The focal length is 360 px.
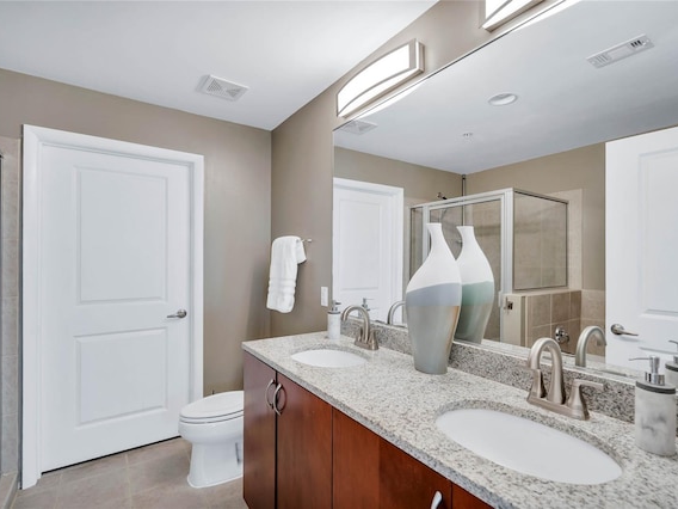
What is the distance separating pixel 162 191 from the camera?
2.51m

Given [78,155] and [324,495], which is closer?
[324,495]

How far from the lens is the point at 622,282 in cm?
98

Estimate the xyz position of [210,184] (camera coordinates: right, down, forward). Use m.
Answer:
(-0.91, -0.50, 2.63)

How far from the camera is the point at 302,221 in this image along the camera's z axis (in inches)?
96.6

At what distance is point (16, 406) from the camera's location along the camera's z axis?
2037mm

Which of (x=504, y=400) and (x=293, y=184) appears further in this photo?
(x=293, y=184)

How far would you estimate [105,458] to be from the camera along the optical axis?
231cm

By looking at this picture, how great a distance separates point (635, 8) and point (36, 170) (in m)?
2.74

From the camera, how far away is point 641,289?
953 millimetres

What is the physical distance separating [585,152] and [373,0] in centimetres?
101

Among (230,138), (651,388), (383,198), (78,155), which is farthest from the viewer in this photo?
(230,138)

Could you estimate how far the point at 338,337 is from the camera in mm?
1965

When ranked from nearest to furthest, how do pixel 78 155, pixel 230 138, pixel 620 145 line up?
1. pixel 620 145
2. pixel 78 155
3. pixel 230 138

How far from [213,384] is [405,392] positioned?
1952mm

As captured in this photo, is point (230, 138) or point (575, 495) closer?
point (575, 495)

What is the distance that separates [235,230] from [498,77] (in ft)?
6.64

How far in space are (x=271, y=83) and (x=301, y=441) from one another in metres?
1.87

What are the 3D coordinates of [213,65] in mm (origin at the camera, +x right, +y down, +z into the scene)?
(-666, -1006, 1956)

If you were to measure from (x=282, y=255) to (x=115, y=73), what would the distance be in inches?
54.4

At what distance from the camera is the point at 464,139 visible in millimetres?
1434

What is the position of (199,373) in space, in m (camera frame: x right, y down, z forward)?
(-0.97, 0.83, 2.58)

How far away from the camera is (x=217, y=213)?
2665mm
